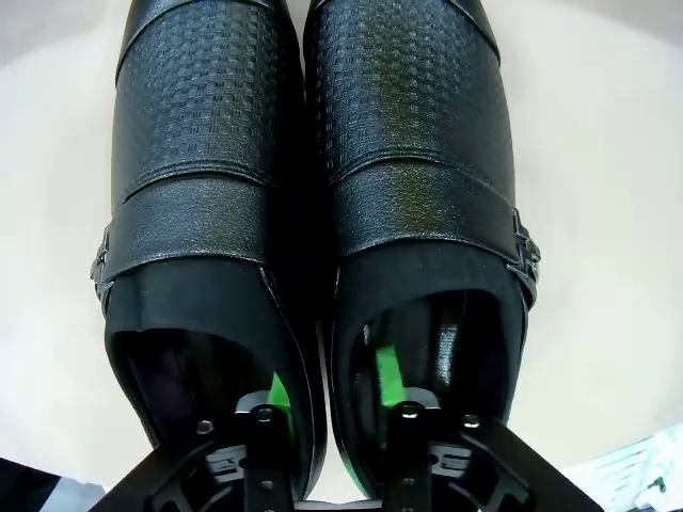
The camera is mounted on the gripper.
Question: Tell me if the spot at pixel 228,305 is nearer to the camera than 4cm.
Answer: No

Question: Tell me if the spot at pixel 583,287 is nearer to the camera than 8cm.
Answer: No

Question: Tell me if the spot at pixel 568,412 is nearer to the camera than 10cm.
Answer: No

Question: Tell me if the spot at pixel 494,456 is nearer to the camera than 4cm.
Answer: No

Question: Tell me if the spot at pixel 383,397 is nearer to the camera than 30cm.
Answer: Yes

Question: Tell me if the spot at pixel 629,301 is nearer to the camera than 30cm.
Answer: Yes

